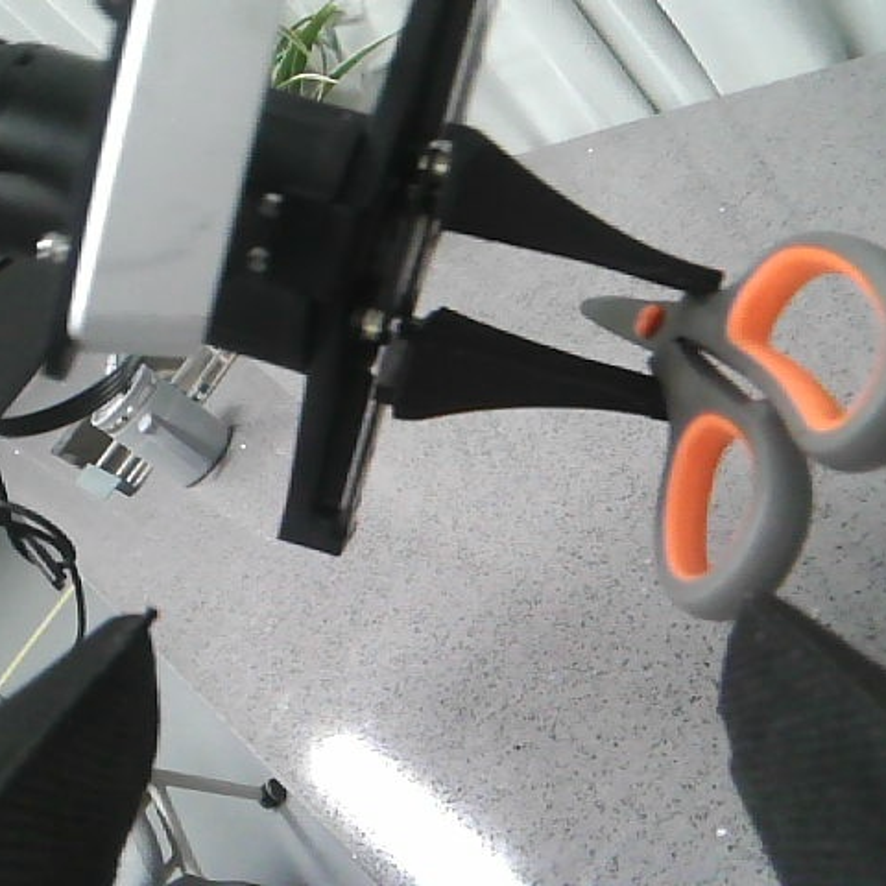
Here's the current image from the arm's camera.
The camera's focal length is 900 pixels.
displacement to the scissors seen at [800, 423], fingertip origin, gripper axes
Answer in cm. Use signs: + is right and down and forward.
[6.3, -1.5, 5.1]
